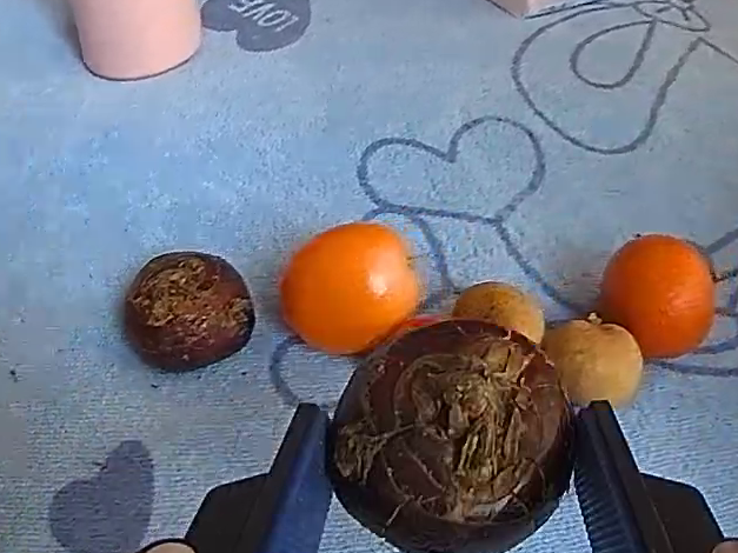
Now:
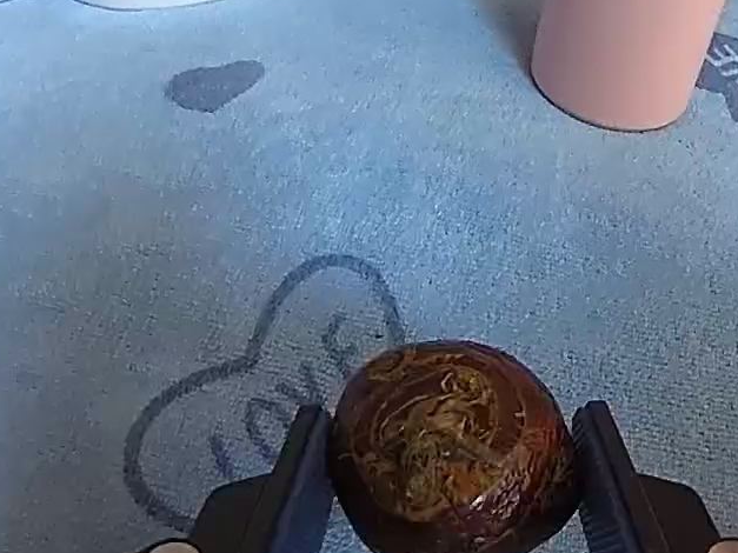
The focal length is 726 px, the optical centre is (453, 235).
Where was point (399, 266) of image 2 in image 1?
out of view
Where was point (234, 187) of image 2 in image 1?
out of view
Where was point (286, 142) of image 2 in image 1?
out of view
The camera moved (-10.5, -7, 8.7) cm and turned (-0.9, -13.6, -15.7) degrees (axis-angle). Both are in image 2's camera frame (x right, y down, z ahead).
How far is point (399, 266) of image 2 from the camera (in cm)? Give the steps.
In image 1: out of view, so can't triangulate
Depth ≈ 19.3 cm
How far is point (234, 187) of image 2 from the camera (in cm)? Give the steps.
In image 1: out of view, so can't triangulate
Depth ≈ 20.4 cm
